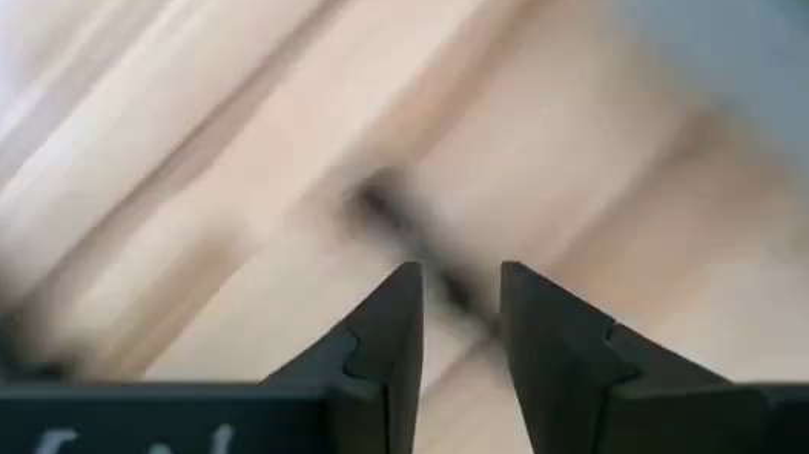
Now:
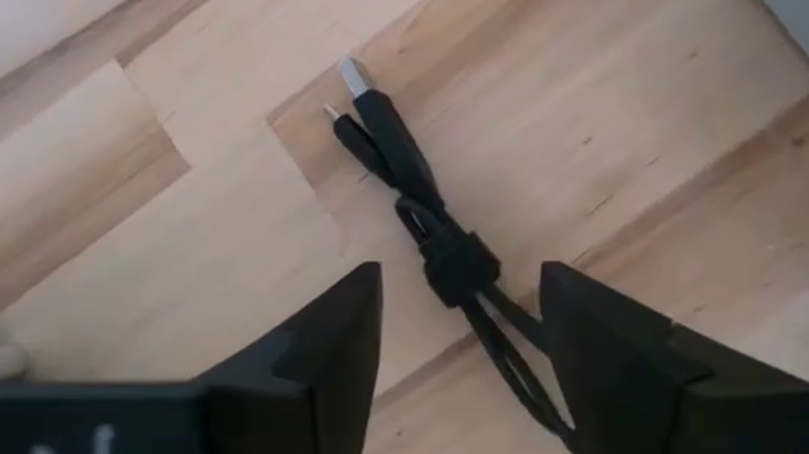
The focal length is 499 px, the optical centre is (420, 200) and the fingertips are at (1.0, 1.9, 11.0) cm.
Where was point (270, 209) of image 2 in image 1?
[306, 278]
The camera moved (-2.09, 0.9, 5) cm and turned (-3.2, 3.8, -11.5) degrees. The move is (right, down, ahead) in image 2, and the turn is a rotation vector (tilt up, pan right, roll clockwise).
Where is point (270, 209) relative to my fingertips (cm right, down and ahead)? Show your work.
In image 1: (306, 278)
Lens distortion: small, but the shift is too small to rely on once the turn is undone
Depth by eye ≈ 16.0 cm
Right of the camera = (x - centre x) × depth / focal length = (270 - 420) × 16.0 / 499 = -4.8 cm
Down from the camera = (y - centre y) × depth / focal length = (209 - 200) × 16.0 / 499 = 0.3 cm
From the fingertips = (right, down, depth) - fingertips = (-4.8, 0.3, 16.0) - (1.0, 1.9, 11.0) = (-5.8, -1.6, 5.0) cm
Would closing now pinch that exact spot? no
